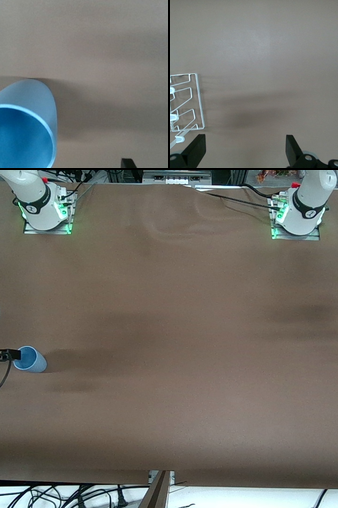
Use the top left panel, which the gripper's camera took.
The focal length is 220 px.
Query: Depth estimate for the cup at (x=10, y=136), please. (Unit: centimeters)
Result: 24.7 centimetres
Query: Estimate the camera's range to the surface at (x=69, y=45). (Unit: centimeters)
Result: 25.9 centimetres
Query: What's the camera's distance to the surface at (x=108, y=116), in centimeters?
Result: 29.1 centimetres
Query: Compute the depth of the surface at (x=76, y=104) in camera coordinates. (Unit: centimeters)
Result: 28.4 centimetres
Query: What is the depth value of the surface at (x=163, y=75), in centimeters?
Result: 27.3 centimetres
